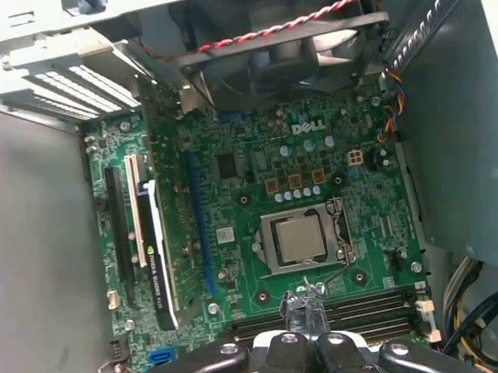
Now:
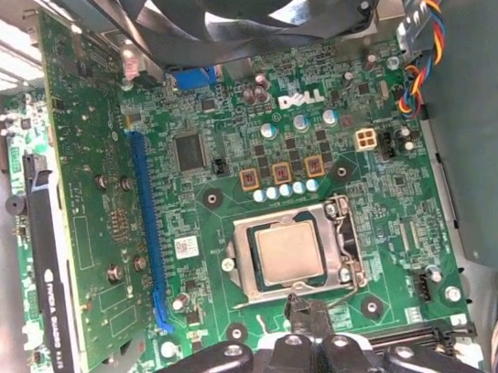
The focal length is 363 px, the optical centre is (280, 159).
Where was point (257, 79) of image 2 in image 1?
[277, 113]
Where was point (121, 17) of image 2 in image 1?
[205, 90]
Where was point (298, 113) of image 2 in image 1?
[307, 138]
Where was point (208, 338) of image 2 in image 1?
[242, 300]
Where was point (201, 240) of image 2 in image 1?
[236, 230]
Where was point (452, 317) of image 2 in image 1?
[415, 283]
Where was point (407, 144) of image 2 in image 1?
[385, 161]
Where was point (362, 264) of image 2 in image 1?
[352, 246]
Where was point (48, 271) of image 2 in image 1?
[150, 246]
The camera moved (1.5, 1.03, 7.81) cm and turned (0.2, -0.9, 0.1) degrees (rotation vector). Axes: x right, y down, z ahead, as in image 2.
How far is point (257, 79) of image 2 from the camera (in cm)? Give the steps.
Same point in image 1: (277, 113)
Lens distortion: small
Without the rotation = (277, 113) rotated by (-0.2, 0.9, -0.1) degrees = (283, 114)
Shift in y = 114 − 79 = 35 px
Pixels from centre = 114 − 159 = -45 px
Depth = (focal length × move down − pixels from centre × move ahead) ÷ shift = (363 × 1.03 − (-45) × 7.81) ÷ 35 = (373.89 − (-351.45)) ÷ 35 = 725.34 ÷ 35 = 20.7 cm
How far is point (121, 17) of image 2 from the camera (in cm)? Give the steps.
Same point in image 1: (205, 90)
Lens distortion: small
Without the rotation = (205, 90) rotated by (-0.2, 0.9, -0.1) degrees = (211, 92)
Shift in x = 211 − 121 = 90 px
Pixels from centre = 211 − 280 = -69 px
Depth = (focal length × move right − pixels from centre × move ahead) ÷ shift = (363 × 1.5 − (-69) × 7.81) ÷ 90 = (544.5 − (-538.89)) ÷ 90 = 1083.39 ÷ 90 = 12.0 cm
